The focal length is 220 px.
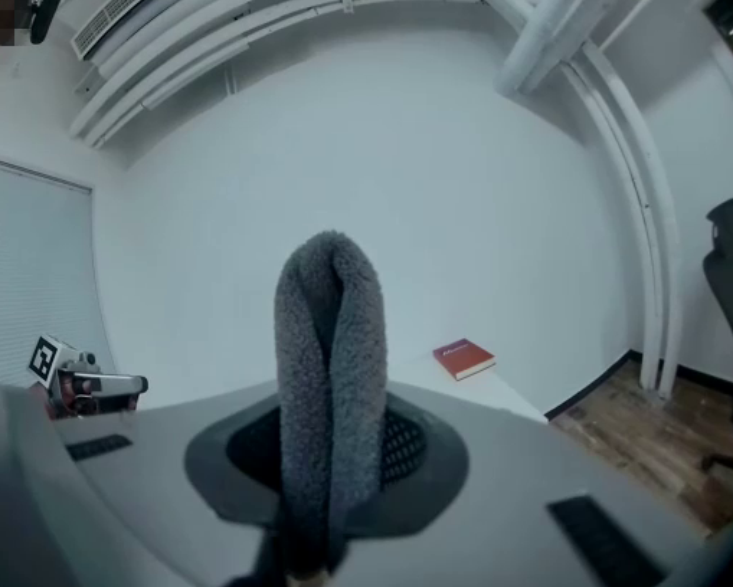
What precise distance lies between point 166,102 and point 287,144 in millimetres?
1262

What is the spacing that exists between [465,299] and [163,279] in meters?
1.717

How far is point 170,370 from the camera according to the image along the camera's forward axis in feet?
3.409

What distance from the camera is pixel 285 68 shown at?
88.4 centimetres

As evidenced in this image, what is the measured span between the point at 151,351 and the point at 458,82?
2587 mm

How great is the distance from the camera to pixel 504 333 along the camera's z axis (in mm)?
1046

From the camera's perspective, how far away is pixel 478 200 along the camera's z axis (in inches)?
38.75

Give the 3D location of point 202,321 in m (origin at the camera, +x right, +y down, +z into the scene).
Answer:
(-0.908, 0.181, 1.014)

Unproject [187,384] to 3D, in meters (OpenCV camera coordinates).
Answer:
(-1.083, 0.611, 1.051)

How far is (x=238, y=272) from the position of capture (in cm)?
99.5

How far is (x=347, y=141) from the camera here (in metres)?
0.946

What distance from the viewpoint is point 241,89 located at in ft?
2.928

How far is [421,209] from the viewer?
0.986 m

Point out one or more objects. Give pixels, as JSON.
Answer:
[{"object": "cloth", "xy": [329, 377]}]

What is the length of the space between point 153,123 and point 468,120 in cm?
223.6
